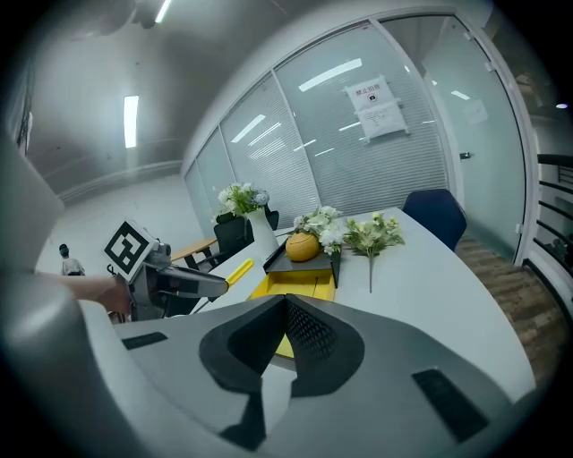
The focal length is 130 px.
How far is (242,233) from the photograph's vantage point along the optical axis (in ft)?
5.956

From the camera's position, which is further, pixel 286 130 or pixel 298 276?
pixel 286 130

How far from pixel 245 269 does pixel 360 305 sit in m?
0.243

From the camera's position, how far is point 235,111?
4.647 feet

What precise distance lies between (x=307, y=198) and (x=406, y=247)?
1032 millimetres

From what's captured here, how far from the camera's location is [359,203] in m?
1.053

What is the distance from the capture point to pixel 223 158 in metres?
1.843

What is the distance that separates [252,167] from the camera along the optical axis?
156.4 cm

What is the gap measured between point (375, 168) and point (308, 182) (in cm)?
59.2

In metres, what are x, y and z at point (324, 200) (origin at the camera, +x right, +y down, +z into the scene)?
(0.349, -0.254, 1.211)

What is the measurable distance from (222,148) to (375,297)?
2368 millimetres

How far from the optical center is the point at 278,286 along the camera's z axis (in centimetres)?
38.6

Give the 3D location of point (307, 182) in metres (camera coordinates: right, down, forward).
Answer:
(0.197, -0.439, 1.237)

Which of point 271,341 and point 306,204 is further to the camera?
point 306,204

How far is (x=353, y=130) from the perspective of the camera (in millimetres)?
862

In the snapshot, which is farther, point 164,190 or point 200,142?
point 164,190

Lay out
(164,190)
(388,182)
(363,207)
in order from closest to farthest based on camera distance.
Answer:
(388,182) → (363,207) → (164,190)

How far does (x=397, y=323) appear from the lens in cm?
5.0

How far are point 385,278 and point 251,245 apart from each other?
807 millimetres

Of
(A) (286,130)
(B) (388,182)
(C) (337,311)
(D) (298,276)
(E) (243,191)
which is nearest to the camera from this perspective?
(C) (337,311)

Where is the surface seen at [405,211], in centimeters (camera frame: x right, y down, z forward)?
(78.6, -11.1, 72.8)

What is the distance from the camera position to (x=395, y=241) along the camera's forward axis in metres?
0.383

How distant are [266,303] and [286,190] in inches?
54.57
